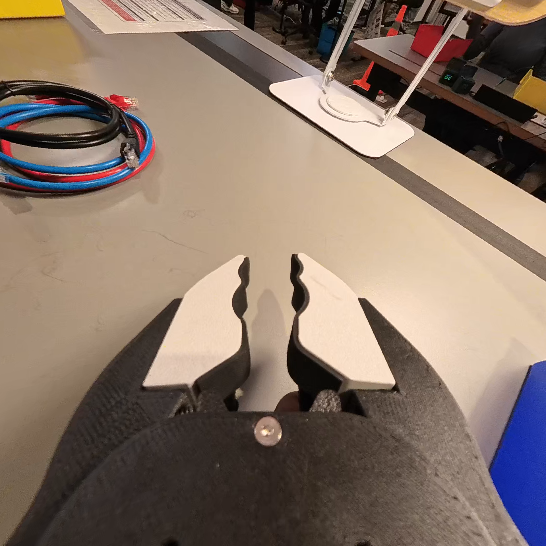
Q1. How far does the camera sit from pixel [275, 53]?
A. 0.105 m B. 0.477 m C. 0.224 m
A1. B.

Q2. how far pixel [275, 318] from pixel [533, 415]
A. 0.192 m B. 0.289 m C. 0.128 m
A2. A.

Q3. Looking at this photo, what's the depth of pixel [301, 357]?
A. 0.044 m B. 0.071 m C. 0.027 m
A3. B.

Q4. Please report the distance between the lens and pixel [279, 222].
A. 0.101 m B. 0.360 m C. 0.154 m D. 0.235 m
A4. D.

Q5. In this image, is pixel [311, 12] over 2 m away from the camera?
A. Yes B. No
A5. A.

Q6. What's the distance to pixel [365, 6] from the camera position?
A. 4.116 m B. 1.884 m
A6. A.

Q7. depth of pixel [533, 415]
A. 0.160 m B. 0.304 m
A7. A.

